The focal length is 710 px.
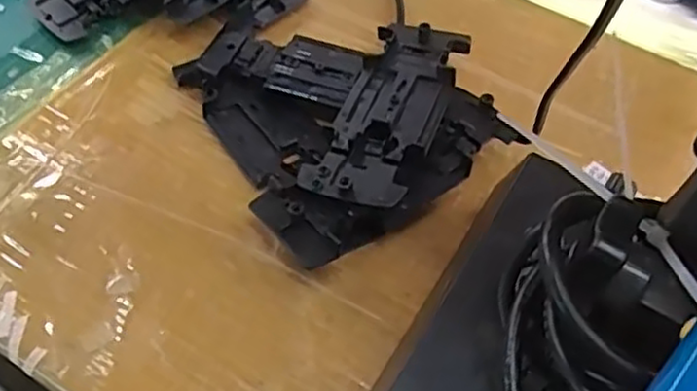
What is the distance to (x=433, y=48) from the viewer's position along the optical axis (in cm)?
36.7

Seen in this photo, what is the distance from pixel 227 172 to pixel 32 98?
0.374 ft

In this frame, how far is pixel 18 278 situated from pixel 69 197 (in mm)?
43

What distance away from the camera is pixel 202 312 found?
0.971 ft

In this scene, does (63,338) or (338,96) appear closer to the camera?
(63,338)

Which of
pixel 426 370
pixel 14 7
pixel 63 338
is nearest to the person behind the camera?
pixel 426 370

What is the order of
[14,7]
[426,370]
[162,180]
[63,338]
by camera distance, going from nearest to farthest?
[426,370]
[63,338]
[162,180]
[14,7]

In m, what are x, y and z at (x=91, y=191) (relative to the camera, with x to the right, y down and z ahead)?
(-0.119, -0.002, 0.327)

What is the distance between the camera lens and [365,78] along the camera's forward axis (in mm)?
350

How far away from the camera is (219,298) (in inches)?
11.77

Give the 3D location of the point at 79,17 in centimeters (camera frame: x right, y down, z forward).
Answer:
(-14.7, -9.7, 38.5)

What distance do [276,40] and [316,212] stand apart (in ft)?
0.434

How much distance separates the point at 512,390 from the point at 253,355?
116mm

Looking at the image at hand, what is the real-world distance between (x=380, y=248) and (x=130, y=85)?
0.160 meters

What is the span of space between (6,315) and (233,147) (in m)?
0.124

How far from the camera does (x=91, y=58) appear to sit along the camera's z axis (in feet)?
1.243

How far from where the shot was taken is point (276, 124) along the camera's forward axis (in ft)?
1.147

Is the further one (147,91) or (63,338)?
(147,91)

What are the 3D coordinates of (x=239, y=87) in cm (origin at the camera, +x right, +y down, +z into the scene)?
(-5.5, -5.5, 35.6)

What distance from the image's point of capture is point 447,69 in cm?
34.5

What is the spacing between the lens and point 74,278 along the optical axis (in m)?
0.301

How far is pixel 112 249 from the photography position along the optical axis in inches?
12.14
